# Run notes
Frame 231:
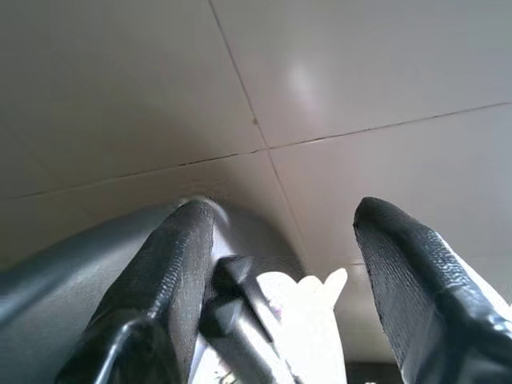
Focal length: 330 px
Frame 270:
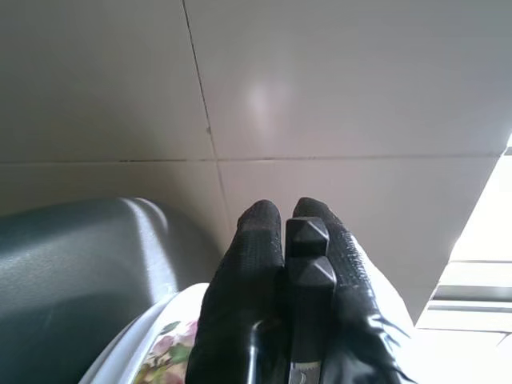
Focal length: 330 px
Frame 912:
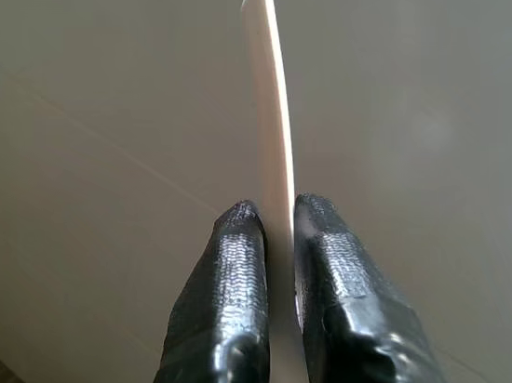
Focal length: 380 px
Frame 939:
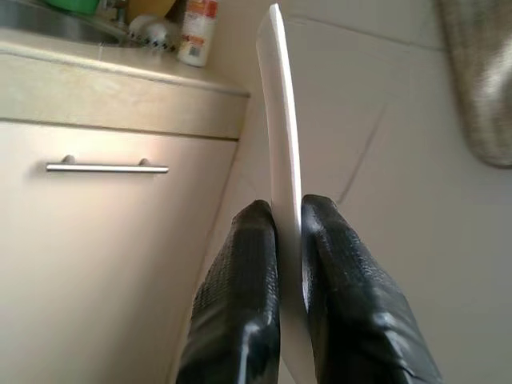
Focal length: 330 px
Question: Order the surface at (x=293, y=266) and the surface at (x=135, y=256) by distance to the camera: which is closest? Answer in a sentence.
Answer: The surface at (x=293, y=266) is closer.

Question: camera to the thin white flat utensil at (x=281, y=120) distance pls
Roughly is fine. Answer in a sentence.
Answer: It's 80 mm away.

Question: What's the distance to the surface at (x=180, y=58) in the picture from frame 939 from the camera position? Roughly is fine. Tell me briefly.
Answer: 509 mm from the camera.

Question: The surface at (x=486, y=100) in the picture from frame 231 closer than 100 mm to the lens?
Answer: no

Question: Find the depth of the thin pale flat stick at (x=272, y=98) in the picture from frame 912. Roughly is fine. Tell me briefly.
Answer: 86 mm, roughly.

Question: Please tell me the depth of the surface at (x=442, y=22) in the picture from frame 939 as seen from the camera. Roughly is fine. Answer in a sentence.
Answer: The depth is 243 mm.

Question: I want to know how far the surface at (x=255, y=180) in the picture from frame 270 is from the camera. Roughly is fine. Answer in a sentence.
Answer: The camera is 346 mm from the surface at (x=255, y=180) in the picture from frame 270.

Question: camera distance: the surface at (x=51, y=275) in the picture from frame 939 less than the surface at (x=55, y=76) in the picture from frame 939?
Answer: no

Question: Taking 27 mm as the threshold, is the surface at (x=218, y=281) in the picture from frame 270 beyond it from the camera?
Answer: yes

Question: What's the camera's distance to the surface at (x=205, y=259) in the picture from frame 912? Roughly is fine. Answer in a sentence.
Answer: It's roughly 72 mm from the lens.

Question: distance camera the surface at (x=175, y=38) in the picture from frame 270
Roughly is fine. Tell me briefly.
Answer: Around 248 mm.

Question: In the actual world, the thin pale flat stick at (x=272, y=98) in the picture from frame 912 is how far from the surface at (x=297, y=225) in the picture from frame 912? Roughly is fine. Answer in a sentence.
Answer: It comes to 29 mm.

